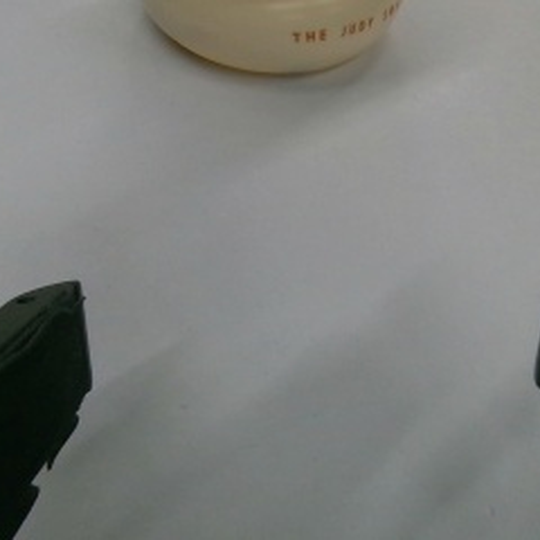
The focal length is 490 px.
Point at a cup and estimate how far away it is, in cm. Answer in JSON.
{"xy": [280, 30], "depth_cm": 15.8}
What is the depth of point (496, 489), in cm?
11.1
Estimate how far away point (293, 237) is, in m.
0.146
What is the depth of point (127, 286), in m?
0.133
